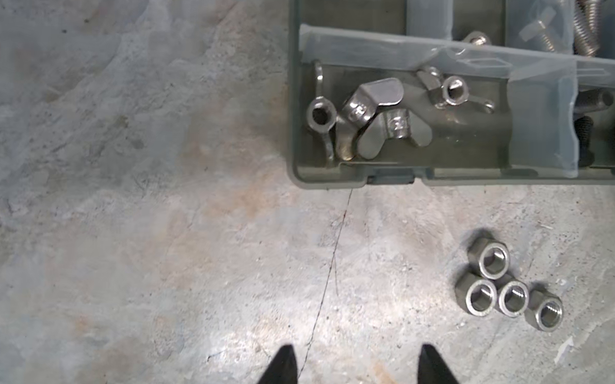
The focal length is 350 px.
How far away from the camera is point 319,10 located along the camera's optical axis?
203 mm

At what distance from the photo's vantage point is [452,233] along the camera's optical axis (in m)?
0.227

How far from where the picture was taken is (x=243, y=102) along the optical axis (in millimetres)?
206

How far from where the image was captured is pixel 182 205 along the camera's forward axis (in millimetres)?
209

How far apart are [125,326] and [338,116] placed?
6.23 inches

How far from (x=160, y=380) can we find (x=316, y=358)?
0.286 feet

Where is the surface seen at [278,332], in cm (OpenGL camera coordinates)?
(-1.5, -7.8, -22.1)

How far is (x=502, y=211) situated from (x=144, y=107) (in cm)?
23.3

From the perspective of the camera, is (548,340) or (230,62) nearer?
(230,62)

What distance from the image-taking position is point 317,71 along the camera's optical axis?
181mm

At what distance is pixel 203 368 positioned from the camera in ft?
0.718

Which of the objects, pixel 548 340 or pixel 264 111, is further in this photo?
pixel 548 340

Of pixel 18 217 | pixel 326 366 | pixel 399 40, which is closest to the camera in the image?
pixel 399 40

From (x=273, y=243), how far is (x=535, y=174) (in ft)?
0.519

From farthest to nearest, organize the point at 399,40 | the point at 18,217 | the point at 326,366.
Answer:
the point at 326,366 → the point at 18,217 → the point at 399,40

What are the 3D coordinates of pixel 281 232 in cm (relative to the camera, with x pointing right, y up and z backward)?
(-1.4, -2.2, -21.6)

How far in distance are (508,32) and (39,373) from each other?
1.081ft

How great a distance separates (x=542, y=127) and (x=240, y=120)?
18.0 centimetres

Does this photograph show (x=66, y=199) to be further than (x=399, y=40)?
Yes

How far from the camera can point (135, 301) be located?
21.2 centimetres

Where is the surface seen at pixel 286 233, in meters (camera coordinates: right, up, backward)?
(-0.011, -0.023, -0.216)

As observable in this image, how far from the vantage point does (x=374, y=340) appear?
0.749ft

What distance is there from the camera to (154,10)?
0.647 ft
